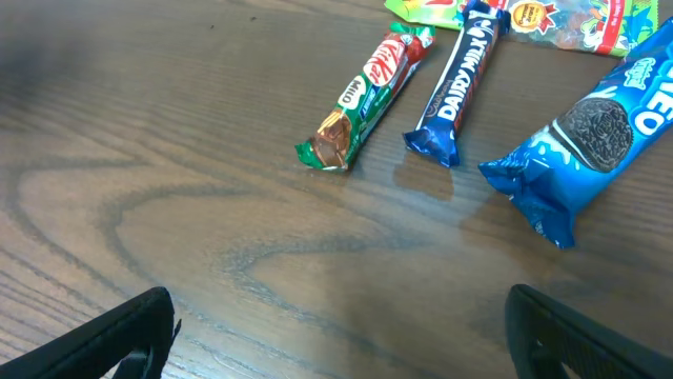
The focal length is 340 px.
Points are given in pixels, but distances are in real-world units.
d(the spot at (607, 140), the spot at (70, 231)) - 31.6 cm.
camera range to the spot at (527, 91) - 23.6 cm.
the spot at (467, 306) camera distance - 17.3 cm.
